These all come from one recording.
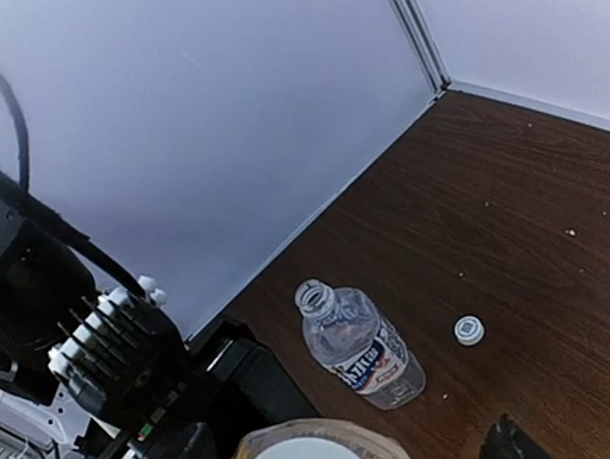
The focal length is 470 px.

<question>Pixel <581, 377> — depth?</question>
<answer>~384 mm.</answer>
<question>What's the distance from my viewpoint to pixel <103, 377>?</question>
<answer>~111 mm.</answer>
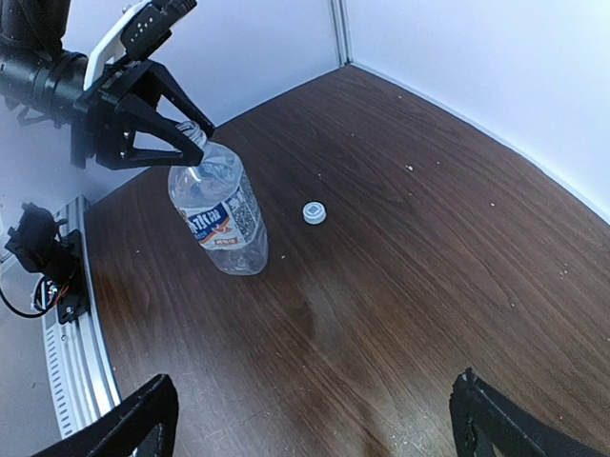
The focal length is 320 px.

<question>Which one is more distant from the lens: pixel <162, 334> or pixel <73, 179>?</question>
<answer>Pixel <73, 179>.</answer>
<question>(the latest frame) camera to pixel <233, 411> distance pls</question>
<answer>~307 mm.</answer>
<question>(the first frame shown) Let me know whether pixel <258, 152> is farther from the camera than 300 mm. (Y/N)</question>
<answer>Y.</answer>
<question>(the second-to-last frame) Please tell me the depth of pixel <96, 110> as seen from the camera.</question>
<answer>~569 mm.</answer>
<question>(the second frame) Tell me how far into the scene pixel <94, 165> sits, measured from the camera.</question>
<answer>~580 mm.</answer>
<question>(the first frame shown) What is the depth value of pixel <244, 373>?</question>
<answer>~182 mm.</answer>
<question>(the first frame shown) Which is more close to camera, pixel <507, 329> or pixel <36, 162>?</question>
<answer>Pixel <507, 329>.</answer>
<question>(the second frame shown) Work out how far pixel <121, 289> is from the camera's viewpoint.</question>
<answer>~429 mm.</answer>
